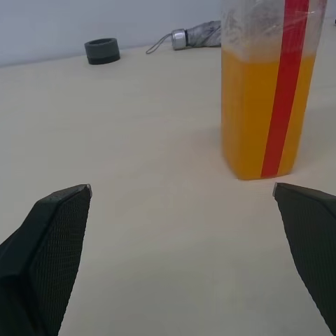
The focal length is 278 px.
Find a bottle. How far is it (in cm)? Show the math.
Pixel: (270, 88)
Endpoints: (221, 89), (309, 89)
Size in pixels = 309 - 221 = 88 px
Actual size ~ 5.6 cm
Distance = focal length * actual size / size in pixels = 278 * 5.6 / 88 = 17.7 cm
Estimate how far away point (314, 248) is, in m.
0.077
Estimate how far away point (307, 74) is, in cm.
15.7
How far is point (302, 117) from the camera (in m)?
0.172
